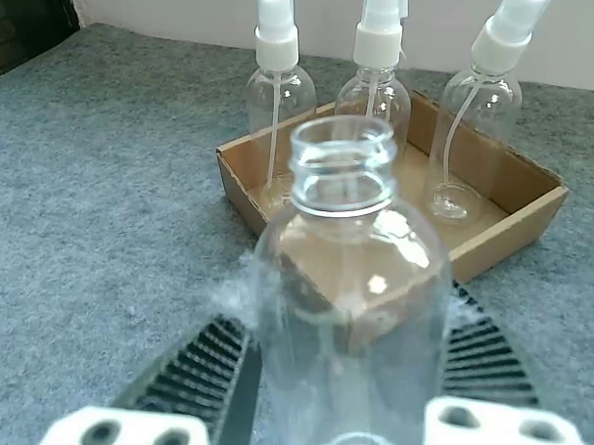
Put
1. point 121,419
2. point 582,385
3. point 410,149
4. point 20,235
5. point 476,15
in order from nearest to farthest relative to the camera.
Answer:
point 121,419, point 582,385, point 20,235, point 410,149, point 476,15

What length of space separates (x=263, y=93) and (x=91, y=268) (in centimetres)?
15.4

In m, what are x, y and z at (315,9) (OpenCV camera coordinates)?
(0.018, -0.207, 0.429)

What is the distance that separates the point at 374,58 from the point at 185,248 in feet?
0.535

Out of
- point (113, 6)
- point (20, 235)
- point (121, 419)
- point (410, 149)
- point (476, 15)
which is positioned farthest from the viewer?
point (113, 6)

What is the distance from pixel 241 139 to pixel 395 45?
0.121 metres

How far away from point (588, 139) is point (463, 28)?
0.142m

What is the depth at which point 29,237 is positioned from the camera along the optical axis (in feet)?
0.988

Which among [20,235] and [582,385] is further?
[20,235]

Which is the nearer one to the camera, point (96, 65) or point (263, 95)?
point (263, 95)

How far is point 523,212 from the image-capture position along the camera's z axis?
0.236m

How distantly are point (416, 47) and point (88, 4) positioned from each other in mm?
384

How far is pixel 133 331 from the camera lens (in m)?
0.246

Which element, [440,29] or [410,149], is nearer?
[410,149]

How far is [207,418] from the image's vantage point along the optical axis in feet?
0.278

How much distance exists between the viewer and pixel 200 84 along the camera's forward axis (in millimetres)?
434

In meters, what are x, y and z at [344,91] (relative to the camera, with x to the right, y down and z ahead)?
(0.026, -0.071, 0.238)

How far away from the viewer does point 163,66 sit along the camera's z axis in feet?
1.520

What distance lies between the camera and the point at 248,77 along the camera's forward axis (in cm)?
43.8

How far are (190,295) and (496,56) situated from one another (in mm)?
205

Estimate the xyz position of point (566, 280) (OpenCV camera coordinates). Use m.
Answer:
(0.154, 0.033, 0.254)

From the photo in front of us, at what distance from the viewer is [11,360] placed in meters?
0.237

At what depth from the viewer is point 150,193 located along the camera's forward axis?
12.84 inches
